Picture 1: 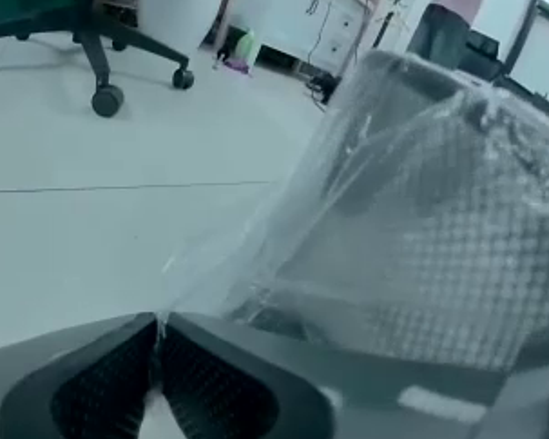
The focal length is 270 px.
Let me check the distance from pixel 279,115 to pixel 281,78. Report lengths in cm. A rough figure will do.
91 cm

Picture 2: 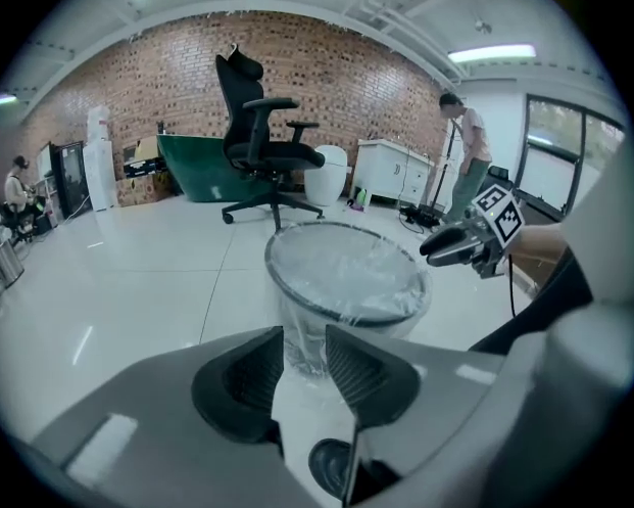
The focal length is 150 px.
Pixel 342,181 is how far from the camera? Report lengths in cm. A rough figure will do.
147 cm

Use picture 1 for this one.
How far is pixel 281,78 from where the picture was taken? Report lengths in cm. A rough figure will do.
175 cm

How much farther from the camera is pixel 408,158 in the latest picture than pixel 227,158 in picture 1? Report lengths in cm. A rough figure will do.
107 cm

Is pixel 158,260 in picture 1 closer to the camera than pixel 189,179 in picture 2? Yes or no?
yes

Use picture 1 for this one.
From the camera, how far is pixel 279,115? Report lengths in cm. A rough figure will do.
102 cm

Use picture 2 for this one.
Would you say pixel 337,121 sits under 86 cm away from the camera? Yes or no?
no

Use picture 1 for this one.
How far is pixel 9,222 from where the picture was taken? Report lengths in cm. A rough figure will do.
21 cm

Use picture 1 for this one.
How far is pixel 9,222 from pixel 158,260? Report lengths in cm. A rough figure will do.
18 cm

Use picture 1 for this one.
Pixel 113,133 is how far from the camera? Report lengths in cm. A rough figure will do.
43 cm

